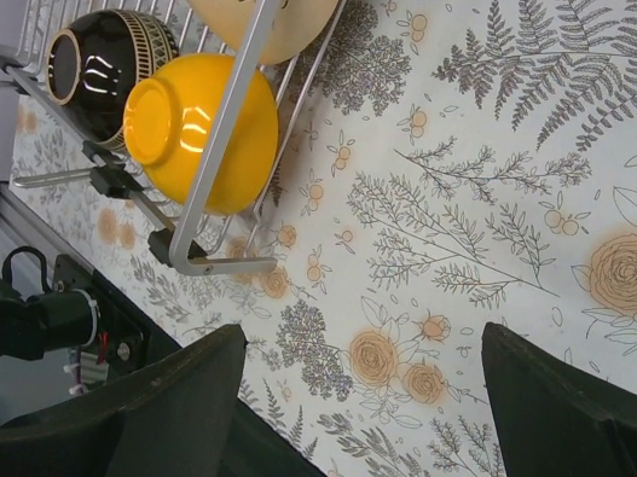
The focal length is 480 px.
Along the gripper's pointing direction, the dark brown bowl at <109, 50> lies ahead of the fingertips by 25.1 centimetres.
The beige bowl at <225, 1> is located 21.3 centimetres from the end effector's fingertips.
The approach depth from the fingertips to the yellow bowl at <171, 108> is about 17.0 centimetres.
